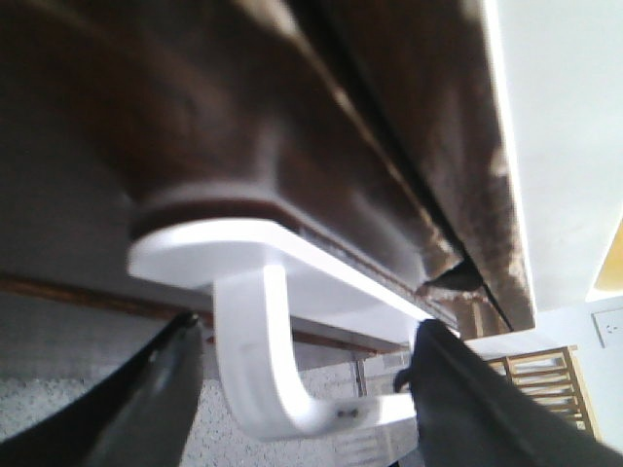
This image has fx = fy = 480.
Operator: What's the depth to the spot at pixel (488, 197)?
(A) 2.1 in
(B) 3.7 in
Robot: (B) 3.7 in
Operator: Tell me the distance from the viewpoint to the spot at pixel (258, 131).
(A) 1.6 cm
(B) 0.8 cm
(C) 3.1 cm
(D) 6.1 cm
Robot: (D) 6.1 cm
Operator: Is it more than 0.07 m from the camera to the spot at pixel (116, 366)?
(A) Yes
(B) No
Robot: (A) Yes
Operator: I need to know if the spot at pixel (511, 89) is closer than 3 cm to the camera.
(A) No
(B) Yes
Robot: (A) No
